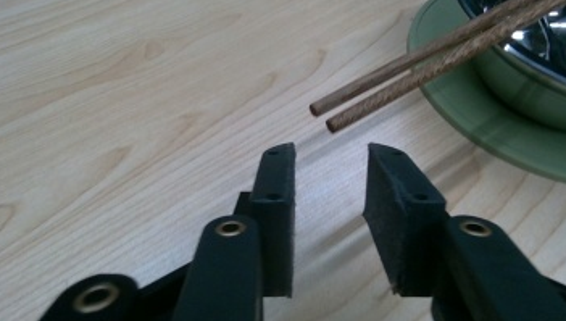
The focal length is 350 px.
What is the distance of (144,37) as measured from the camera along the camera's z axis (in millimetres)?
214

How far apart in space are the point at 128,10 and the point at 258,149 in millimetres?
142

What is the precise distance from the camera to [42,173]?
16.4 centimetres

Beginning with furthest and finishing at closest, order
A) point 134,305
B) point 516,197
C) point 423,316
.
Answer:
point 516,197
point 423,316
point 134,305

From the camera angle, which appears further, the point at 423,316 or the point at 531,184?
the point at 531,184

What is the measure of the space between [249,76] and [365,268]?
0.116 meters

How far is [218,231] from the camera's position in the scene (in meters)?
0.072

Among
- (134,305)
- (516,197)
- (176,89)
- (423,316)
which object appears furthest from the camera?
(176,89)

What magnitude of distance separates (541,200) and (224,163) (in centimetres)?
14.0

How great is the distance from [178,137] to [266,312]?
3.60 inches

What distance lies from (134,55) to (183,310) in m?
0.187

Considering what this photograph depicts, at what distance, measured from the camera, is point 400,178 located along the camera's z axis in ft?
0.277

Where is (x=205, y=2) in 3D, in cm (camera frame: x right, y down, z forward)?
(-5.1, -10.4, 23.1)

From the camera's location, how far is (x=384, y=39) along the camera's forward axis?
20.5 cm

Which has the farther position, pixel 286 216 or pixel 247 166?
pixel 247 166

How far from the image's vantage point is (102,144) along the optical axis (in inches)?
6.76

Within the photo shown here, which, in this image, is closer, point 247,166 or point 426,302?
point 426,302

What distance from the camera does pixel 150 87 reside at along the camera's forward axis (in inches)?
7.50

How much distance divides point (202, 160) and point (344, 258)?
78mm

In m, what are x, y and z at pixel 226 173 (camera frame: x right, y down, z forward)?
(-0.025, 0.006, 0.160)

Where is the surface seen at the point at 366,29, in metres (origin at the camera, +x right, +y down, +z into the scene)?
(0.051, -0.080, 0.211)

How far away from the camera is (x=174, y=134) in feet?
0.568

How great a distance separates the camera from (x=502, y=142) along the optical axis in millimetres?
158
